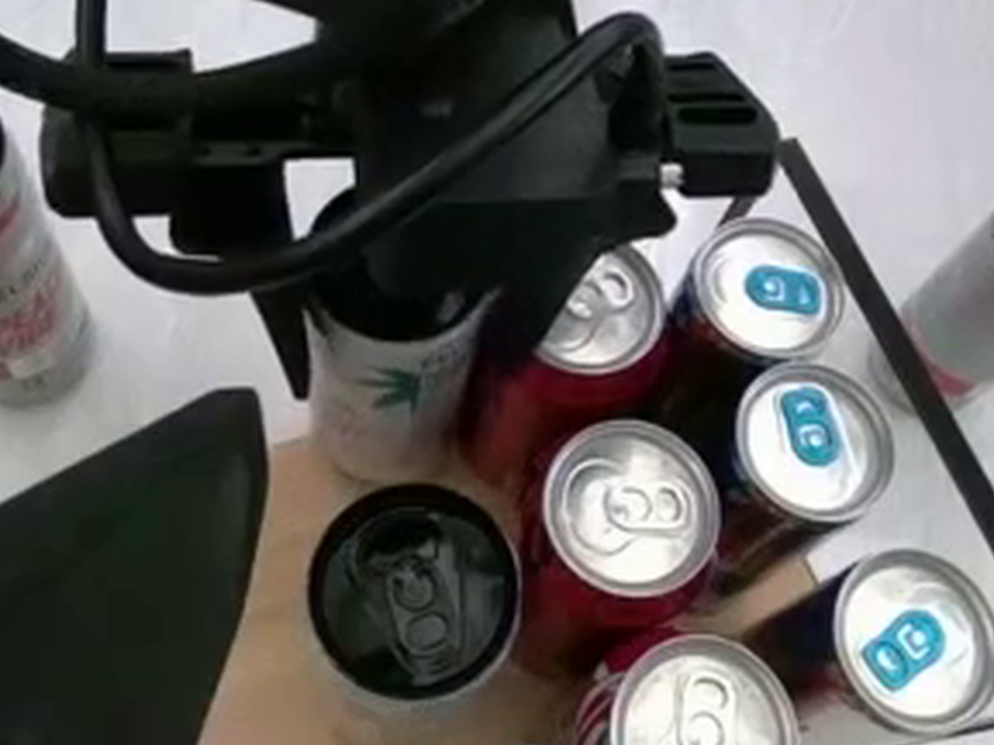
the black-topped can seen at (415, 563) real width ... 2.1 inches
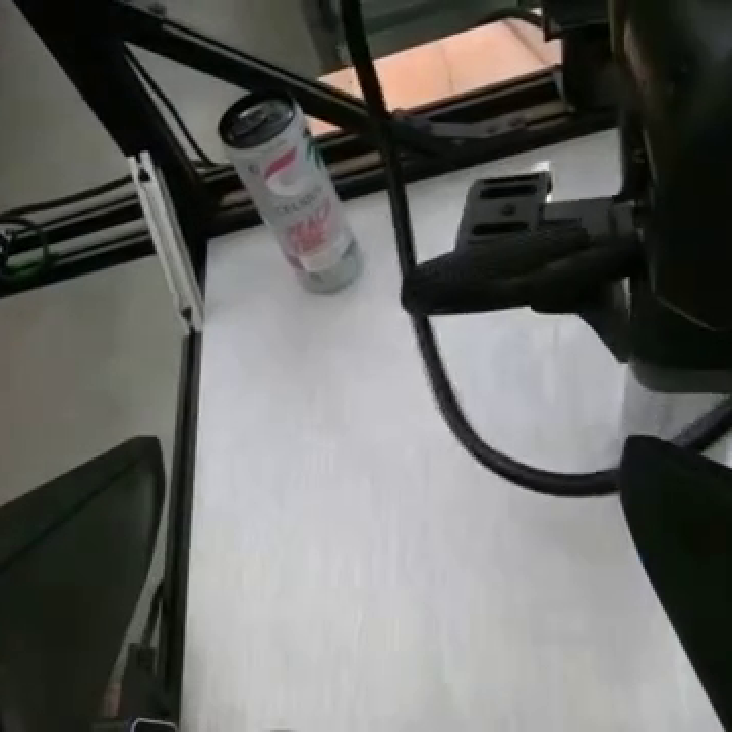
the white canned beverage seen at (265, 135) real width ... 2.1 inches
